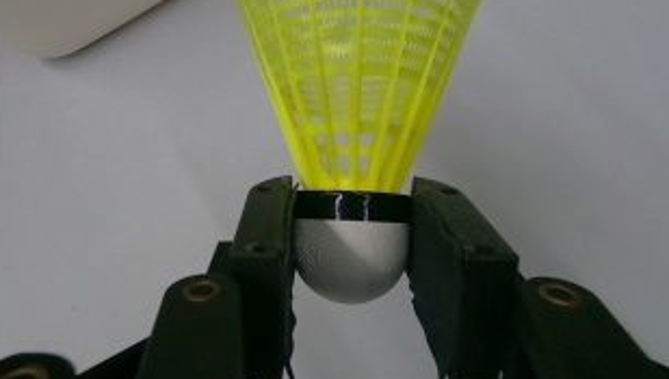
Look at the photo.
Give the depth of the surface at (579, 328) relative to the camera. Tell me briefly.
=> Roughly 6.3 cm.
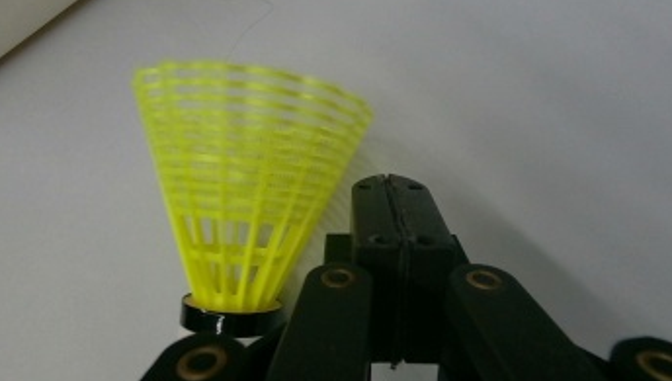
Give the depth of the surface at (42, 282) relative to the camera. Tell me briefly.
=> Roughly 15.4 cm.
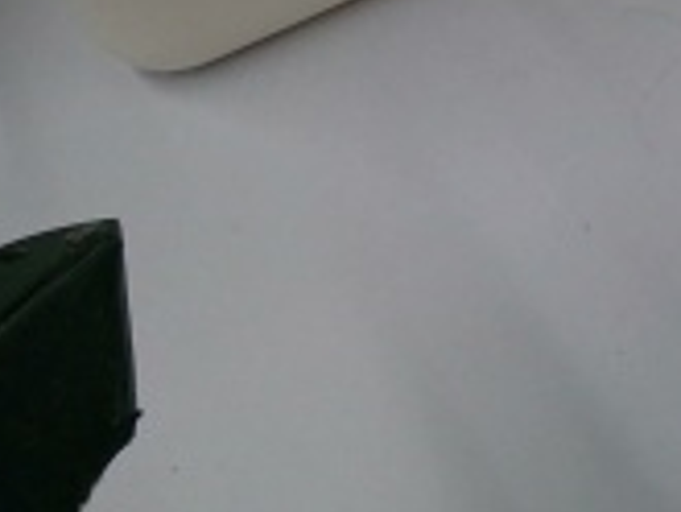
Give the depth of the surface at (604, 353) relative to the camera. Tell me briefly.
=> Roughly 22.5 cm.
